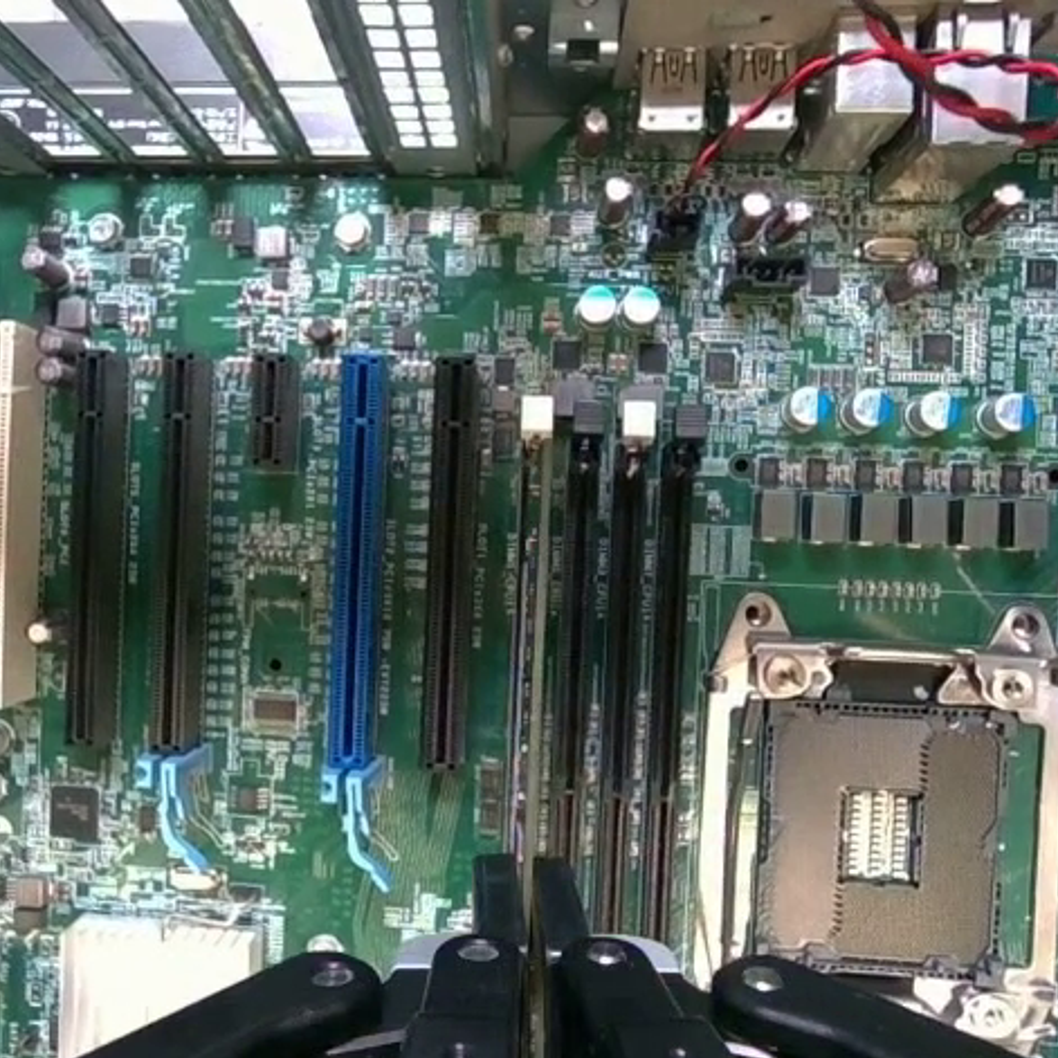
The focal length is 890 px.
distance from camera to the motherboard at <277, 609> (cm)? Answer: 20.4 centimeters
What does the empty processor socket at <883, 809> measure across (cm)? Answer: 4.8 centimeters
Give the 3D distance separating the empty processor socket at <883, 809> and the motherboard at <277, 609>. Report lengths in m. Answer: 0.142 meters
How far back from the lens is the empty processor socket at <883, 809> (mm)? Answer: 191 millimeters
